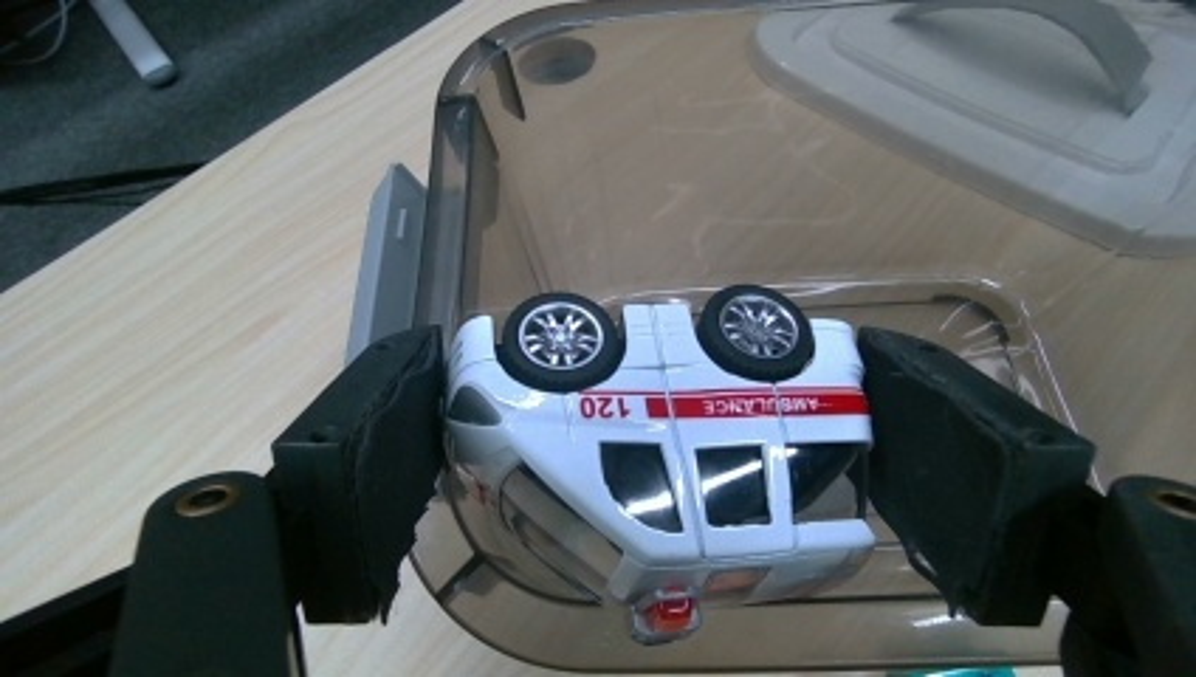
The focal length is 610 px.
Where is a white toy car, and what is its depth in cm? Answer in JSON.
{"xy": [653, 432], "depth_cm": 8.5}
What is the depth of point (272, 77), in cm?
134.4
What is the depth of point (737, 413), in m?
0.087
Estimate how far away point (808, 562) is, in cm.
8.1
